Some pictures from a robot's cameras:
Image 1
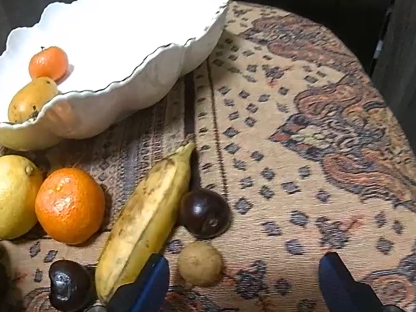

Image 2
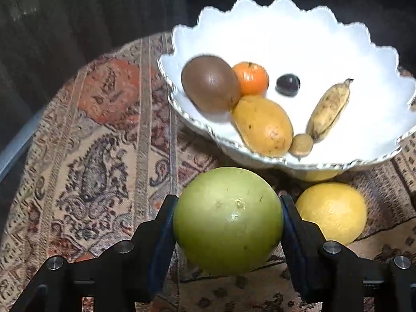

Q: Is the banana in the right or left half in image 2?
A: Right
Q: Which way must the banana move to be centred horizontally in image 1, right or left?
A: Right
